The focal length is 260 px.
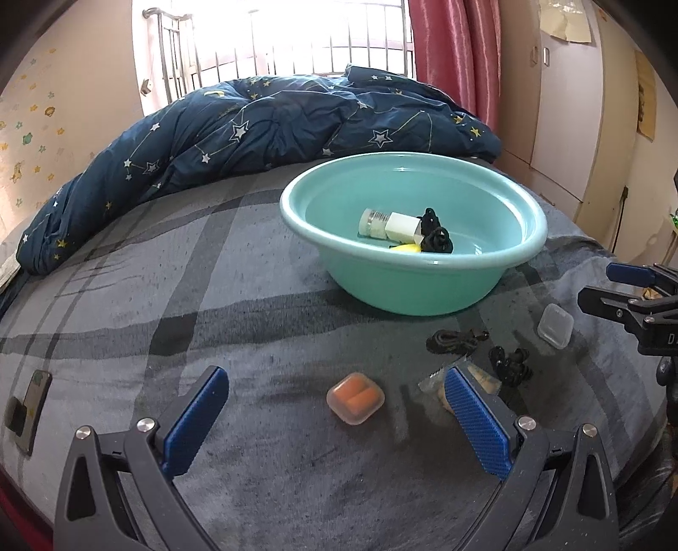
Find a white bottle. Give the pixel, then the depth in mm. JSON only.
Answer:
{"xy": [382, 223], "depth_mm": 312}

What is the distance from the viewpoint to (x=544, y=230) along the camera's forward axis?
162 millimetres

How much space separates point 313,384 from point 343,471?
72 mm

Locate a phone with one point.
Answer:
[28,409]

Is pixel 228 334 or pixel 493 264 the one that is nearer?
pixel 493 264

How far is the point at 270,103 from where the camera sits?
1.602 feet

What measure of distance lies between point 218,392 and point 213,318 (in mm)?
173

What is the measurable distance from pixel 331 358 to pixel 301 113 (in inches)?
23.01

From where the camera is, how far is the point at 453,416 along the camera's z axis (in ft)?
0.526

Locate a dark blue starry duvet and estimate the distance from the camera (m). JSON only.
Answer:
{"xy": [275, 126], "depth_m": 0.524}

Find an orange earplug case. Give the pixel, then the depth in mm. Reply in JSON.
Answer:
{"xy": [354, 399], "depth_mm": 170}

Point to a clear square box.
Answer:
(554, 326)

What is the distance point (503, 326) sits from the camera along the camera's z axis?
0.690 feet

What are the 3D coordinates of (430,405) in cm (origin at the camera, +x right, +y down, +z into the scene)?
(7.1, 8.2, 17.0)

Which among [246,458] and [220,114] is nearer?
[246,458]

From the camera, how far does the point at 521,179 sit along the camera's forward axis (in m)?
0.969

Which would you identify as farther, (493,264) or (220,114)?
(220,114)

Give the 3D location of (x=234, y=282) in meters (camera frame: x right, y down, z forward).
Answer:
(-0.116, -0.013, 0.289)

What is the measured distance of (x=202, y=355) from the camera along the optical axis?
0.718 ft

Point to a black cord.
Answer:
(455, 341)

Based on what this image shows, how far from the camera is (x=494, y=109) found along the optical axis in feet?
2.590

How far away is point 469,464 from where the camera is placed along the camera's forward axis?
0.131 metres

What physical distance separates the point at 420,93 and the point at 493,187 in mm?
552
